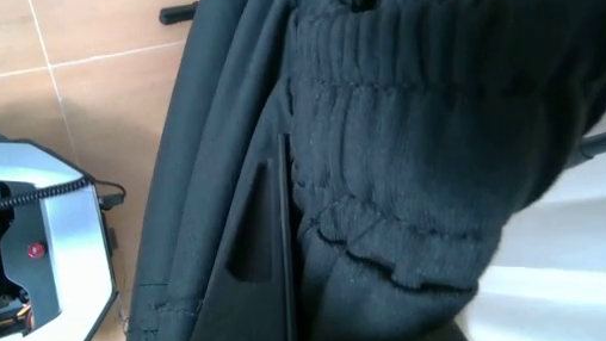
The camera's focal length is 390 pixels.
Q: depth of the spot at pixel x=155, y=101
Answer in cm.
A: 108.3 cm, roughly.
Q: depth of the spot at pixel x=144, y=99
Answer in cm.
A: 107.3 cm, roughly.
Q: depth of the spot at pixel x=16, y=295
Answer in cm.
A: 73.0 cm, roughly.
